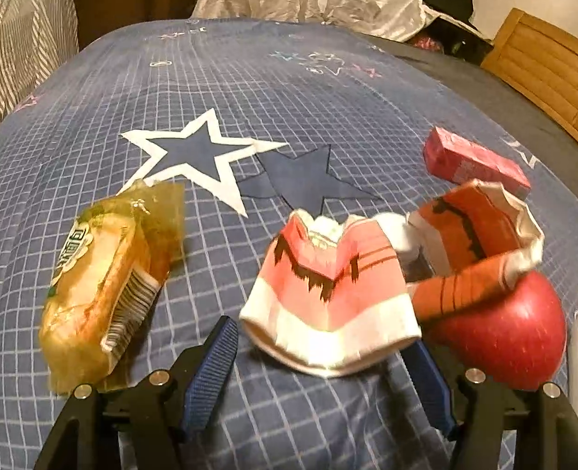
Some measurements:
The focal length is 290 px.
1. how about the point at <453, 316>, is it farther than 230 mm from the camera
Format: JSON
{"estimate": false}
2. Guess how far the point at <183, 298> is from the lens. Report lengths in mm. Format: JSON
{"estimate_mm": 126}
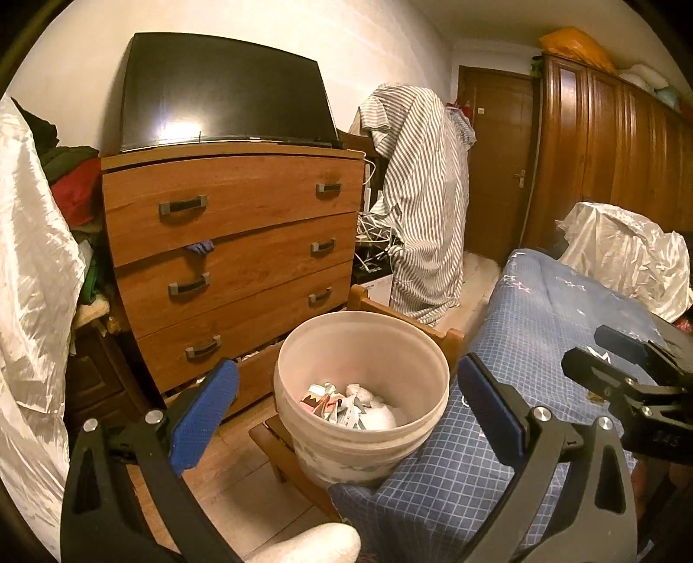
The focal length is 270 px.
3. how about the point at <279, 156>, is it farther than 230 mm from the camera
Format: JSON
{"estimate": true}
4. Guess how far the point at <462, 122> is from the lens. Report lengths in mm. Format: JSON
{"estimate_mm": 1923}
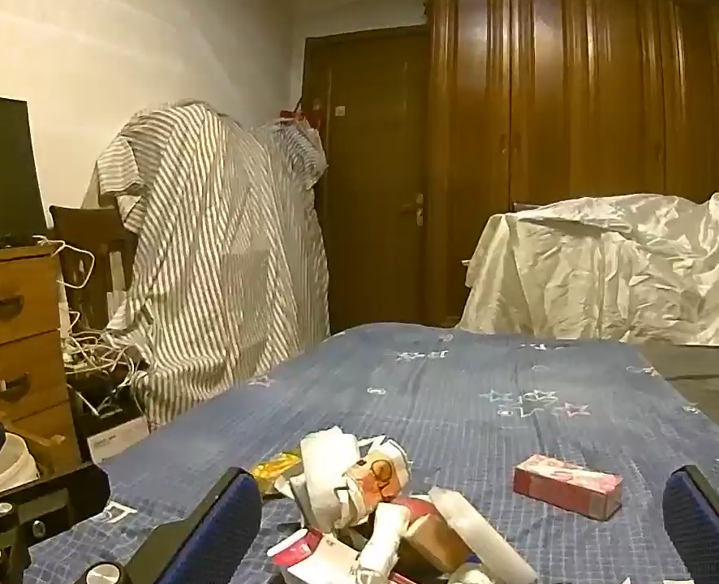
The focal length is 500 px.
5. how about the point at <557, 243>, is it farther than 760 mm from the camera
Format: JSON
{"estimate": true}
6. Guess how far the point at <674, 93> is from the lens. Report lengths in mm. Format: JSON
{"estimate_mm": 2101}
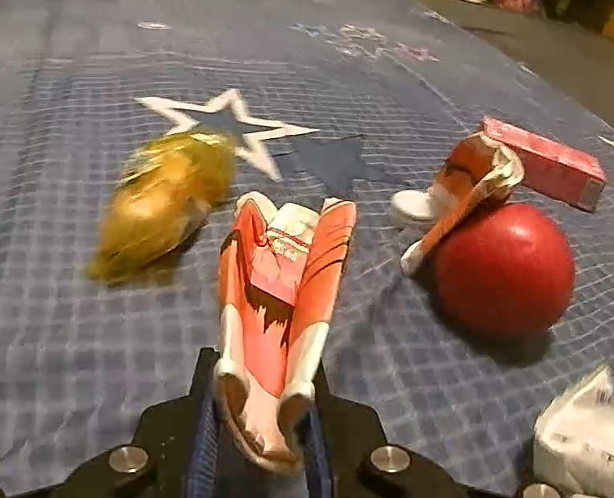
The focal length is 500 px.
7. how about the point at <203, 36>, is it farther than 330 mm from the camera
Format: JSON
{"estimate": true}
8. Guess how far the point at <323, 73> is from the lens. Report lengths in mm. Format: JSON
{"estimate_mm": 507}
